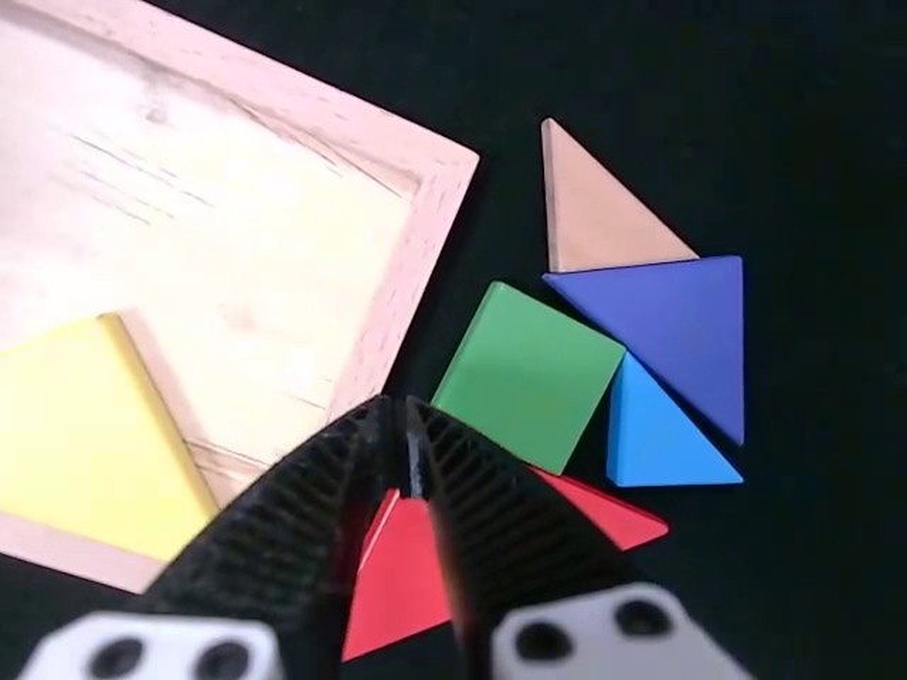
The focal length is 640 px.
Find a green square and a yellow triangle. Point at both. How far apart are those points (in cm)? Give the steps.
Green square: pixel (527, 376), depth ≈ 15.6 cm
Yellow triangle: pixel (95, 466), depth ≈ 14.5 cm
Gap in the image plane ≈ 10.0 cm
Depth gap = 15.6 - 14.5 = 1.1 cm
Straight-line distance = sqrt(gap in the image plane^2 + depth gap^2) = sqrt(10.0^2 + 1.1^2) = 10.1 cm
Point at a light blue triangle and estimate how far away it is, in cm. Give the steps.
Location: (656, 446)
Edges: (612, 481), (685, 416)
Size in pixels = sqrt((685 - 612)^2 + (481 - 416)^2) = 98 px
Actual size ≈ 2.5 cm
Depth = focal length * actual size / size in pixels = 640 * 2.5 / 98 = 16.3 cm
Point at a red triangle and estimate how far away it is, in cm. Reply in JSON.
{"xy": [628, 524], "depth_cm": 16.5}
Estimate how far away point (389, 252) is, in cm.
15.3
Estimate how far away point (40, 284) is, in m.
0.14
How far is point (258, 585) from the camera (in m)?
0.08
